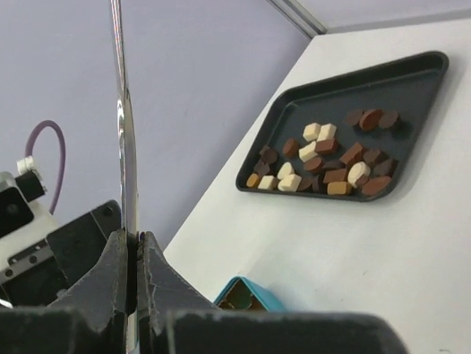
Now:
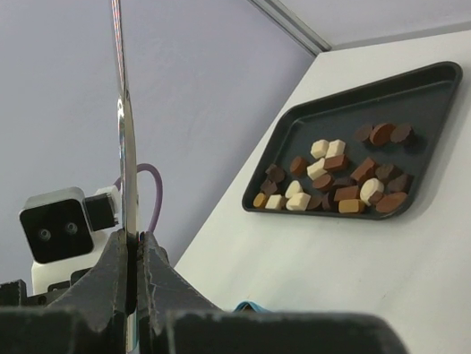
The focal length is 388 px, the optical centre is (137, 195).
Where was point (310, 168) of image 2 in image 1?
[301, 151]
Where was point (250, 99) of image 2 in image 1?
[245, 81]
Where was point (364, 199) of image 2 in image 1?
[352, 182]
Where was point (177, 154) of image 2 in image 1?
[173, 134]
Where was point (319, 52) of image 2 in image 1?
[314, 35]
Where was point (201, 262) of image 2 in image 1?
[194, 239]
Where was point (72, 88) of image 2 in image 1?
[71, 67]
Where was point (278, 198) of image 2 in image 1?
[271, 179]
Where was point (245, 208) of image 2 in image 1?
[239, 187]
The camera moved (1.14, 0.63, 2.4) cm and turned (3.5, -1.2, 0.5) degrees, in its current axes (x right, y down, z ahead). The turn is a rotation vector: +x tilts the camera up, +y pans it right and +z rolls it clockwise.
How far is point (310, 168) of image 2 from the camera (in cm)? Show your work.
In image 1: (301, 151)
Lens distortion: small
Corrected for the turn = (301, 151) rotated by (-3.5, 1.2, -0.5) degrees = (309, 173)
Shift in y = 173 - 168 = 5 px, too small to triangulate
Depth: about 64.8 cm
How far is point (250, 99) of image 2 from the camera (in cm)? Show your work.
In image 1: (245, 81)
Lens distortion: small
Corrected for the turn = (245, 81) rotated by (-3.5, 1.2, -0.5) degrees = (251, 105)
Shift in y = 105 - 99 = 6 px, too small to triangulate
Depth: about 88.7 cm
